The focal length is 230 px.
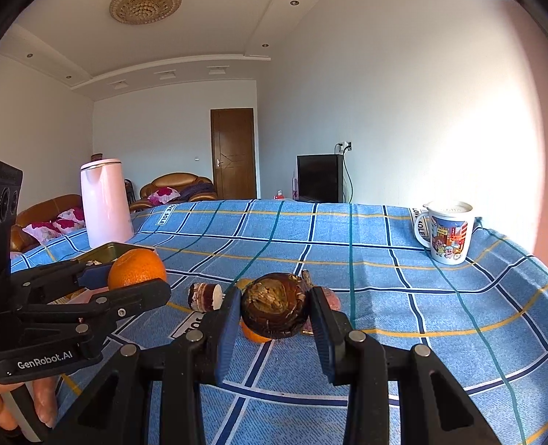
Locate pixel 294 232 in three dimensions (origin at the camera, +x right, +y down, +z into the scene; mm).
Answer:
(41, 20, 450)

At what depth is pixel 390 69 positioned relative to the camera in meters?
1.061

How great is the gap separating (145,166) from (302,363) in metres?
4.577

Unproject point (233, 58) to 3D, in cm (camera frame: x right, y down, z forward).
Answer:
(-66.5, -276.0, 299.3)

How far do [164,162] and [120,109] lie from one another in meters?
1.589

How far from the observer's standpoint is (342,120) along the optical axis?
5.580 feet

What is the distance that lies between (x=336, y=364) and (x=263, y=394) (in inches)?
4.11

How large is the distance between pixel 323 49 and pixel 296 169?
151.8 centimetres

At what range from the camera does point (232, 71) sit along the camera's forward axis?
3.522 meters

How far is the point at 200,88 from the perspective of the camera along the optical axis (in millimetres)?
3769

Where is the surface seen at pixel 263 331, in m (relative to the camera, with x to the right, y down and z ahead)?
(-0.005, 0.055, 0.104)

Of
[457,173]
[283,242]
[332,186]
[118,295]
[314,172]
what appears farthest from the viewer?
[314,172]

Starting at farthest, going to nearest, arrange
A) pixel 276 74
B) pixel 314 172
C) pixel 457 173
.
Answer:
pixel 276 74
pixel 314 172
pixel 457 173

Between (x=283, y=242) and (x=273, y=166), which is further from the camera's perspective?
(x=273, y=166)

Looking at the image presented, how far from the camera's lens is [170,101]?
11.977ft

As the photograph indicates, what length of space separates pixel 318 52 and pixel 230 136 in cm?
281.5

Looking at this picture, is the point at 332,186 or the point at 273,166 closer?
the point at 332,186

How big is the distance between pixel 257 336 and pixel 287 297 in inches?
3.85

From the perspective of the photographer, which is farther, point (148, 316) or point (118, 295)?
point (148, 316)

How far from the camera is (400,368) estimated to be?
0.190 feet

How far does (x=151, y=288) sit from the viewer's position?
117 mm

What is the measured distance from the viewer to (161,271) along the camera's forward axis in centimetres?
13.6

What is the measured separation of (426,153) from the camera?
0.990 metres
